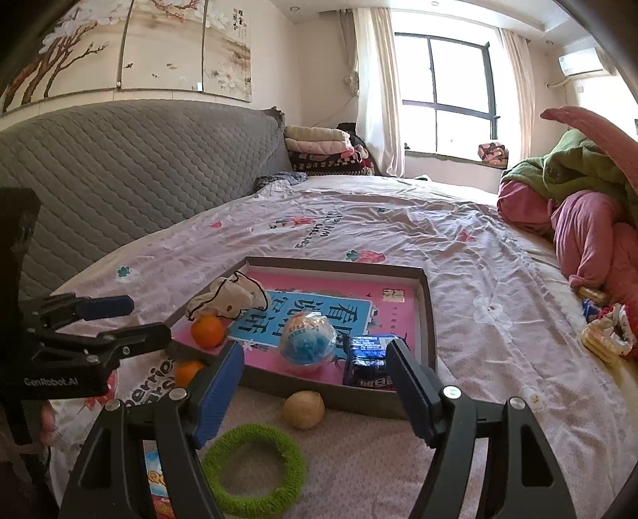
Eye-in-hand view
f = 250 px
Input: Does pixel 241,336 lie farther from the camera than pixel 207,105? (Y/N)
Output: N.
Input: What depth would a depth sensor at the camera report for the yellowish fruit at pixel 304,409?
Output: Its depth is about 16.7 cm.
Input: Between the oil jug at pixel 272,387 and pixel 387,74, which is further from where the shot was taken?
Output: This image doesn't seem to have an oil jug in it.
Input: Estimate the true distance between pixel 207,202 and the shallow grey tray at pixel 335,266.
Output: Close to 87.7 cm.
